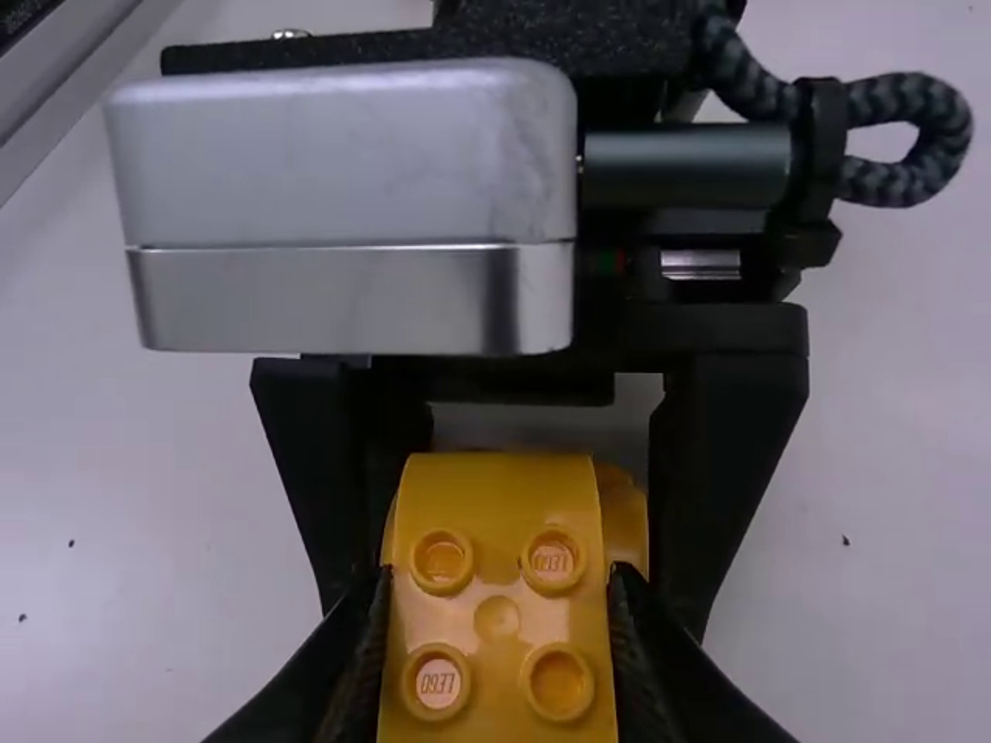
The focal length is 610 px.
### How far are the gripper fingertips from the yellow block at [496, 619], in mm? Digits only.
8

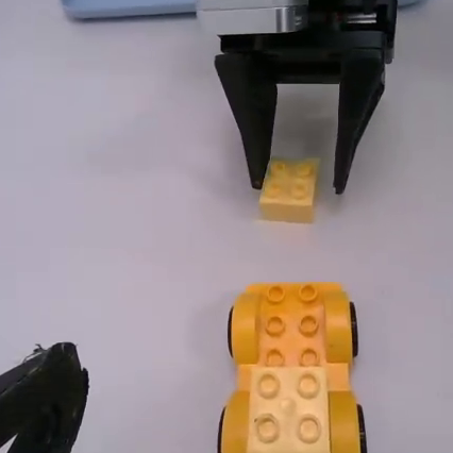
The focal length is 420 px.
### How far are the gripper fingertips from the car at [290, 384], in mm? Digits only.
83

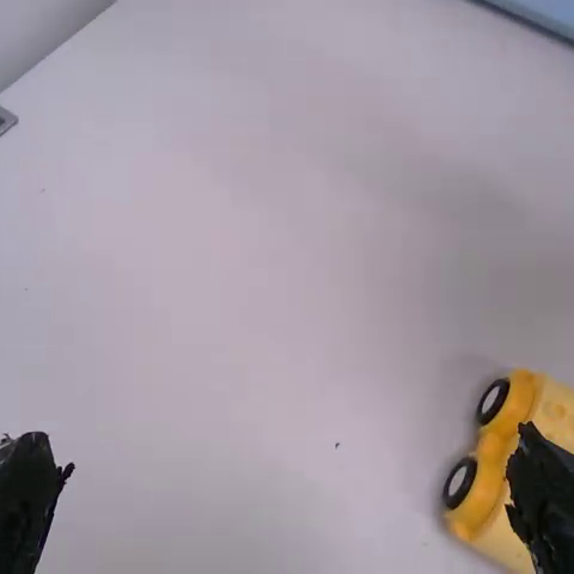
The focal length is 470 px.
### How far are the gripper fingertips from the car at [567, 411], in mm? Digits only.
196

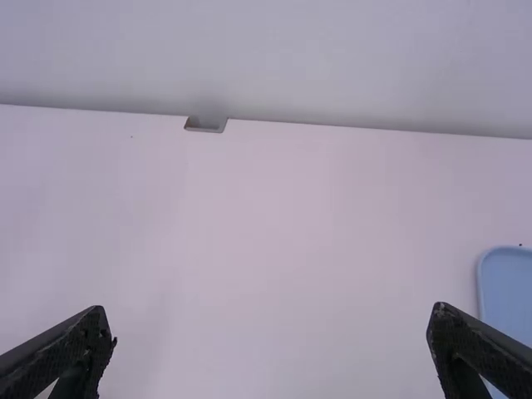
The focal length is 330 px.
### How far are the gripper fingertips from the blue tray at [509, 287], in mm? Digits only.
340

